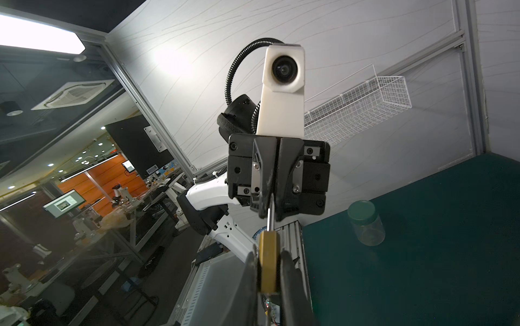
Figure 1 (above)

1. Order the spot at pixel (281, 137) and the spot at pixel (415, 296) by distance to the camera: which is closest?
the spot at pixel (281, 137)
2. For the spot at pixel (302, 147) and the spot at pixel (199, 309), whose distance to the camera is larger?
the spot at pixel (199, 309)
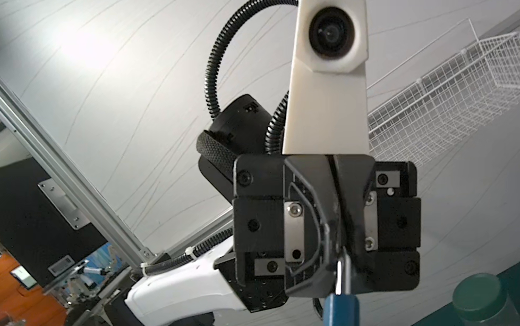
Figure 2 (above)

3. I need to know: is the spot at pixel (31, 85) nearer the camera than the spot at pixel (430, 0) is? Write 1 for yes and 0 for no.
0
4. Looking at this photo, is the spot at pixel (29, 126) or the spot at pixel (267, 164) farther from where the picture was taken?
the spot at pixel (29, 126)
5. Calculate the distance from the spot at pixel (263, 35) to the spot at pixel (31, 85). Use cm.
roughly 42.4 centimeters
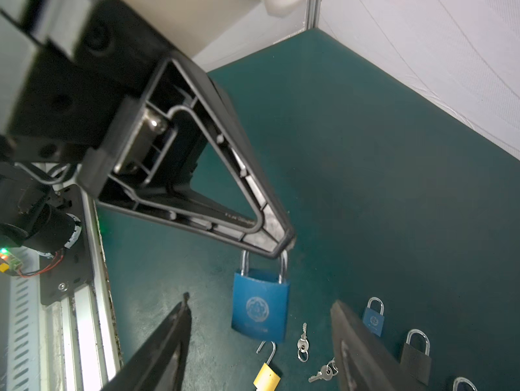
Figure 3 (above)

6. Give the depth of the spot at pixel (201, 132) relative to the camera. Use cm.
roughly 10.3 centimeters
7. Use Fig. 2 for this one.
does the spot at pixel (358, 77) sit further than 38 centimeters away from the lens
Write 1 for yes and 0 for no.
0
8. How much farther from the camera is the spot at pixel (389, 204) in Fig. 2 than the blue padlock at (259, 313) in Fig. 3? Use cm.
9.7 centimeters
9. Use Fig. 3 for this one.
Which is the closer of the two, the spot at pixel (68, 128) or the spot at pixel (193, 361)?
the spot at pixel (68, 128)
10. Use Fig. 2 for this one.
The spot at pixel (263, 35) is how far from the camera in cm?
roughly 67.9 centimeters
